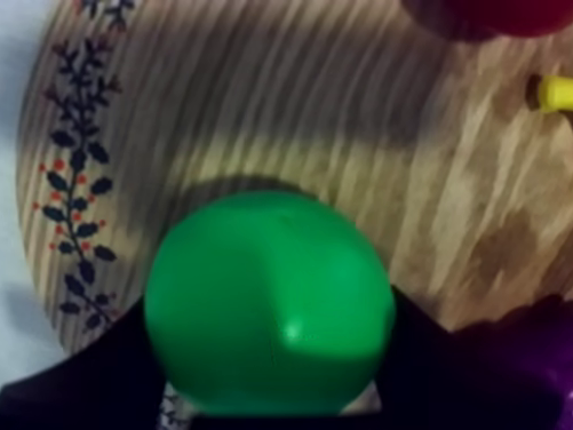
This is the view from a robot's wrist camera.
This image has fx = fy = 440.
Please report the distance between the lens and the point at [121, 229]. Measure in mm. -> Looks like 139 mm.
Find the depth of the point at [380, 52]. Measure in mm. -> Its depth is about 133 mm.
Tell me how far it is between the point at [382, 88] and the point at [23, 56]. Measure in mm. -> Estimated: 123 mm.
